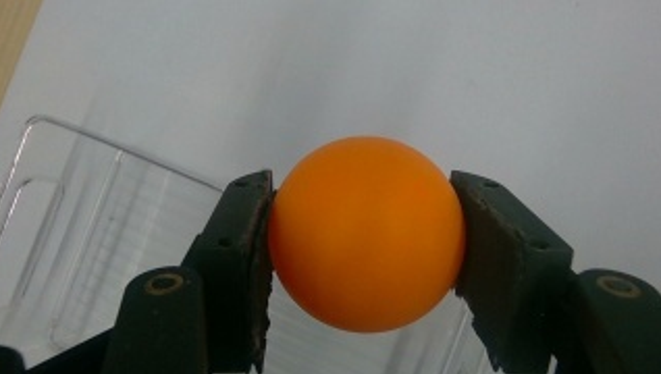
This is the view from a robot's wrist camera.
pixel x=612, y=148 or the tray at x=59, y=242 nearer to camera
pixel x=612, y=148
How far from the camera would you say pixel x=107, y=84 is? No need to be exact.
33 cm
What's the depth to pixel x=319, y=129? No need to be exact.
29 cm
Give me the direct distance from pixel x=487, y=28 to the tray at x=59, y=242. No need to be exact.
32 cm
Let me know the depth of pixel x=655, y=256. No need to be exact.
24 cm
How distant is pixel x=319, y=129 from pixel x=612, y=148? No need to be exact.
17 cm
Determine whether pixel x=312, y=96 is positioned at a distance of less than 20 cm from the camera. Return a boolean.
false
